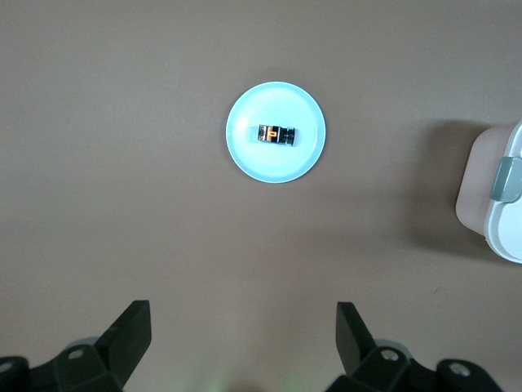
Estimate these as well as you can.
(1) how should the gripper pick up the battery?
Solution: Close the fingers gently across its narrow sides from above, keeping clear of the rim around it.
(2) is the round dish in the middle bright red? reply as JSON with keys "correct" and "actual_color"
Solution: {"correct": false, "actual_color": "light blue"}
(3) Determine whether the plate seen at x=277, y=170 is narrower than 93 mm. Write 1 for yes and 0 for no.
Solution: 0
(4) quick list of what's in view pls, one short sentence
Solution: A small black and copper battery on a light blue plate, part of a pale container with grey-green clips or trim at the right, and two black gripper fingers, over a plain greyish surface.
